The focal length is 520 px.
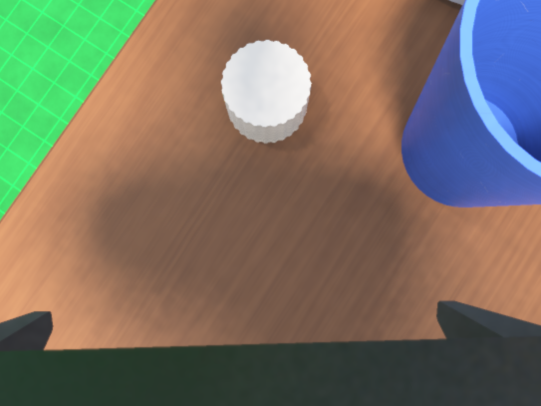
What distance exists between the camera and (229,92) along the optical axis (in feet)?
0.702

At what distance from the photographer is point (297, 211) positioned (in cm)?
23.5

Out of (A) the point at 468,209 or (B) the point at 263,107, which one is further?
(A) the point at 468,209

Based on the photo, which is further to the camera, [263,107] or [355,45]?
[355,45]

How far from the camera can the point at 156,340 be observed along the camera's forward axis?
8.96 inches

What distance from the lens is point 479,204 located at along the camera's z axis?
0.203 m

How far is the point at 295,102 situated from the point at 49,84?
898 mm

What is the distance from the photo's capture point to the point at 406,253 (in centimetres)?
23.2

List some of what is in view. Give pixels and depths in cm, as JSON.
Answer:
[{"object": "cap", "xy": [266, 91], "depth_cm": 21.4}, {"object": "cup", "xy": [516, 91], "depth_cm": 22.0}]

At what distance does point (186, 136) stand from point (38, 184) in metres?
0.071

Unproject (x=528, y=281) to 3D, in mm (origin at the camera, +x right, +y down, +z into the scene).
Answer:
(112, 34, 230)

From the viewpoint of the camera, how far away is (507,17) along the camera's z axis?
17.8 cm

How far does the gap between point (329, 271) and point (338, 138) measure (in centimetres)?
6.0

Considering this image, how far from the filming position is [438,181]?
0.198 meters

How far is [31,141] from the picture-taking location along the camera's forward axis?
96.9 centimetres

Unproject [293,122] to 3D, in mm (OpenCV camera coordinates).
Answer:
(10, -34, 219)

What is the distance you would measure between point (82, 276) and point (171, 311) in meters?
0.043
